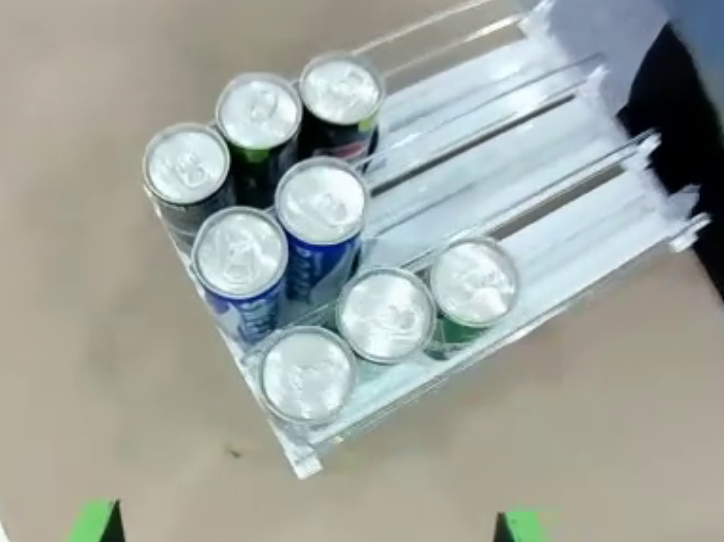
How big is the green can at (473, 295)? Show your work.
True size ≈ 5.5 cm
Edges: (471, 237), (476, 338)
Size in the image = sqrt((476 - 471)^2 + (338 - 237)^2) = 101 px
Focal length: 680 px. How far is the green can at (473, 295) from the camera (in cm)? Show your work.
Depth = focal length * true size / size in the image = 680 * 5.5 / 101 = 37.0 cm
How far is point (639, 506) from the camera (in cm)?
47.2
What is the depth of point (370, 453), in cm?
48.3
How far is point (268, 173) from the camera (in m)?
0.43
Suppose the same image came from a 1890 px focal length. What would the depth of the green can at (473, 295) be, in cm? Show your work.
Depth = focal length * true size / size in the image = 1890 * 5.5 / 101 = 102.9 cm
